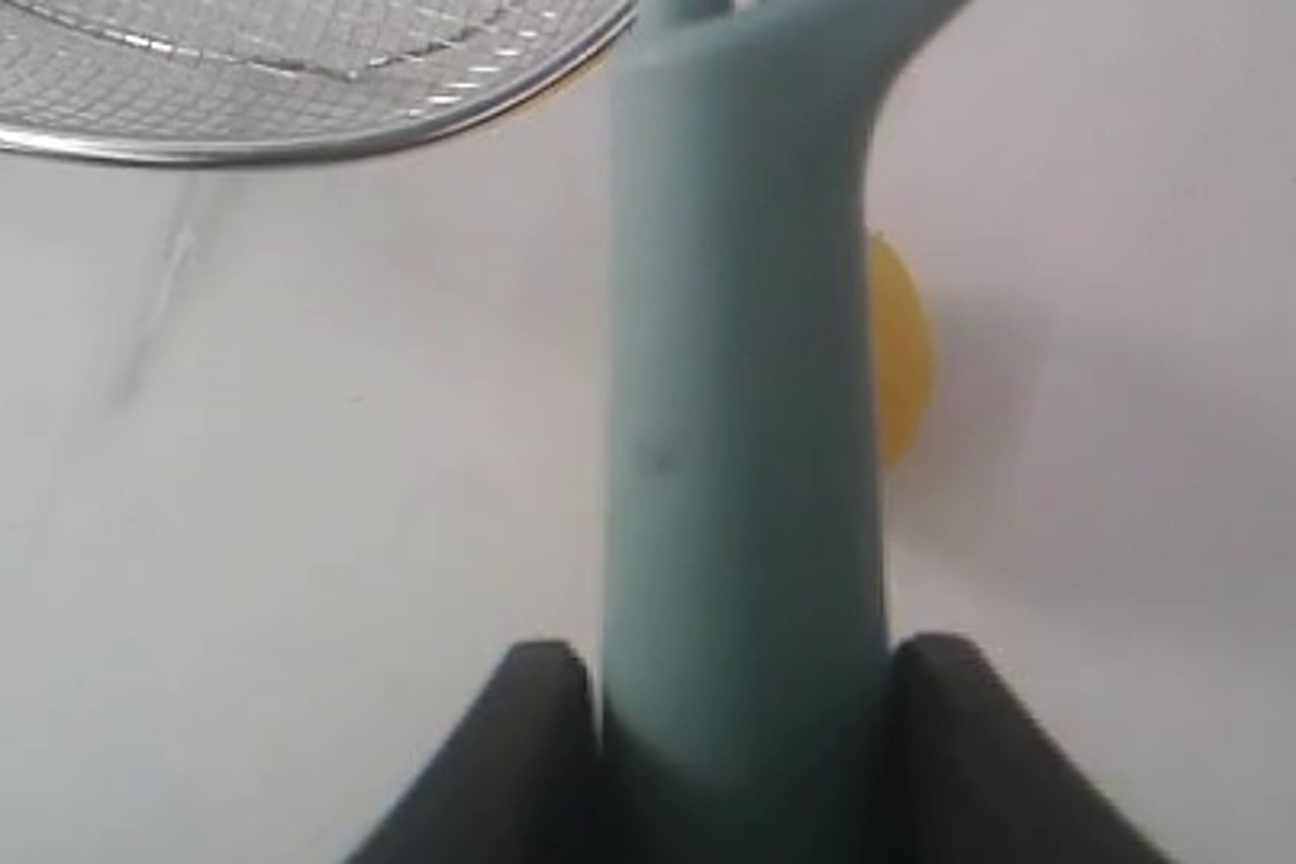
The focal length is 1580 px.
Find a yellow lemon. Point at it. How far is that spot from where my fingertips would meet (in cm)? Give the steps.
Where the fingertips would meet: pixel (738, 782), depth ≈ 12.0 cm
Yellow lemon: pixel (901, 330), depth ≈ 32.5 cm
Ahead = object depth − fingertip depth = 32.5 − 12.0 = 20.5 cm
Right of the fingertips ≈ 3.6 cm
Down from the fingertips ≈ -3.5 cm
Total distance = √(ahead² + right² + down²) = √(20.5² + 3.6² + (-3.5)²) = 21.1 cm
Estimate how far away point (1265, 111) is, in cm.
37.1
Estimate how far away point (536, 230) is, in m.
0.377
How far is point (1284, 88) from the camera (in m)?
0.372
